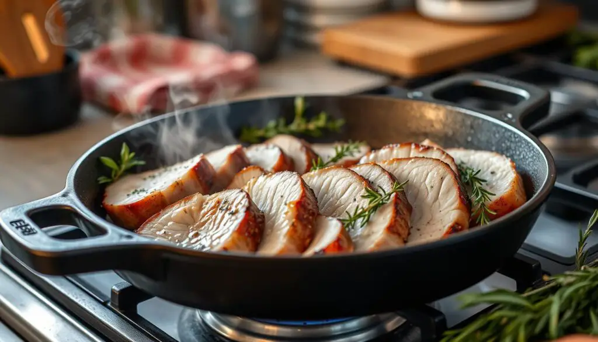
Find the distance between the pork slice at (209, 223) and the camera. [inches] approx. 27.7 in
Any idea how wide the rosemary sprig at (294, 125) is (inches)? approx. 1.1 in
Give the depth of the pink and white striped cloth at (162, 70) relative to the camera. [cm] approx. 123.1 cm
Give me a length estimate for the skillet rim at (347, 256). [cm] approx. 27.3 cm
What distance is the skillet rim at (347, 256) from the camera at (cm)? approx. 62.4 cm
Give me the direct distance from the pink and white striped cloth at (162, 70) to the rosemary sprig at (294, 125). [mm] approx. 369 mm
